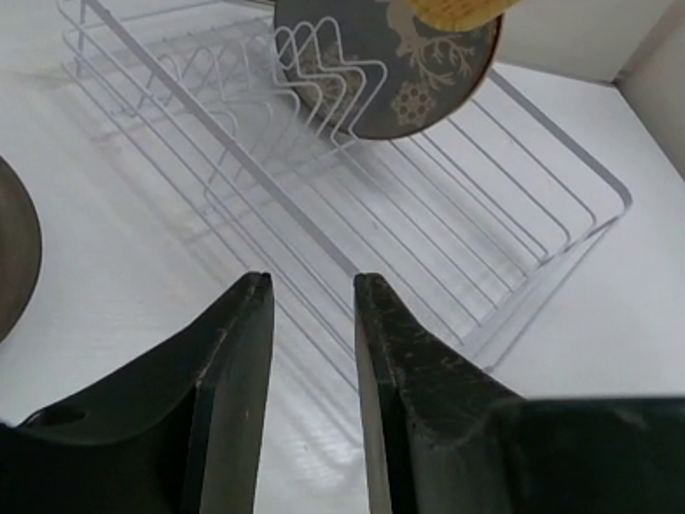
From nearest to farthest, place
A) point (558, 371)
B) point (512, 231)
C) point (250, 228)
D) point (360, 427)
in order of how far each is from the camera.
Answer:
point (360, 427) → point (250, 228) → point (558, 371) → point (512, 231)

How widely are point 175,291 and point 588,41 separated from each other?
75.5cm

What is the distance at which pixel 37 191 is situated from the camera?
46.3 centimetres

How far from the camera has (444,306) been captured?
1.869ft

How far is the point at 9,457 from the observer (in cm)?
4.2

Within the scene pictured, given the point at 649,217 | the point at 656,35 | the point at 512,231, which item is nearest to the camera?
the point at 512,231

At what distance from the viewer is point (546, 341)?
598mm

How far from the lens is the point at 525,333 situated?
1.934 feet

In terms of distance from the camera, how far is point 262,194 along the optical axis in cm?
55.7

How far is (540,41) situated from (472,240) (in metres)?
0.438

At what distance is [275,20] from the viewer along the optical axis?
24.88 inches

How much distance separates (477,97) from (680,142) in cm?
35.2

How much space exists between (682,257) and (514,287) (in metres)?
0.289

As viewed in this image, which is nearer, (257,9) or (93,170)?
(93,170)

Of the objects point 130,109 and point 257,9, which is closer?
point 130,109

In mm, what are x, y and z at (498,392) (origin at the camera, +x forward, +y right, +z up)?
(83, 19, -16)

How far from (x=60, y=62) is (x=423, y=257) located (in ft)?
1.131

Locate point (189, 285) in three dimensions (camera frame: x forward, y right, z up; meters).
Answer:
(0.473, -0.105, -0.019)

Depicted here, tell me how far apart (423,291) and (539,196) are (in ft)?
0.781

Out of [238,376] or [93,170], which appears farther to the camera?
[93,170]

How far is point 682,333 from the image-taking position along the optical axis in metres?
0.694

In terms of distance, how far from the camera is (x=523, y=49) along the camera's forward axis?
0.935m

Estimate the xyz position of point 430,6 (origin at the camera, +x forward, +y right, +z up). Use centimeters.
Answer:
(52.5, 6.9, 19.7)
